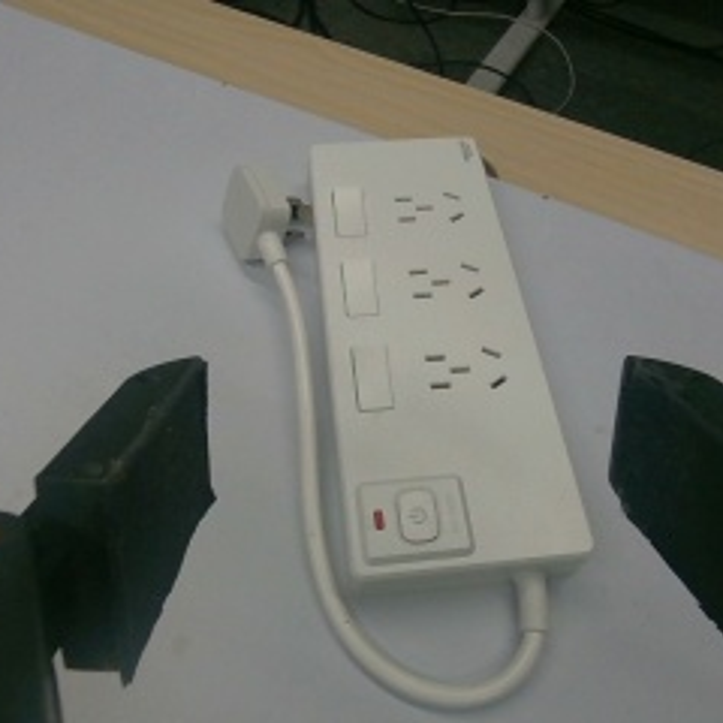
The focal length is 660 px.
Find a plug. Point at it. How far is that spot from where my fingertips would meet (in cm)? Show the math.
Where the fingertips would meet: pixel (403, 398), depth ≈ 11.2 cm
Plug: pixel (257, 203), depth ≈ 29.2 cm
Ahead = object depth - fingertip depth = 29.2 - 11.2 = 18.0 cm
Right of the fingertips ≈ -5.1 cm
Down from the fingertips ≈ -7.7 cm
Straight-line distance = √(ahead² + right² + down²) = √(18.0² + (-5.1)² + (-7.7)²) = 20.2 cm
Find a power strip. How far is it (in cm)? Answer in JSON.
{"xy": [456, 492], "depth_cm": 23.3}
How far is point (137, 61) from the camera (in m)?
0.402
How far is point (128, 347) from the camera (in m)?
0.292
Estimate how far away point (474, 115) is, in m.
0.416
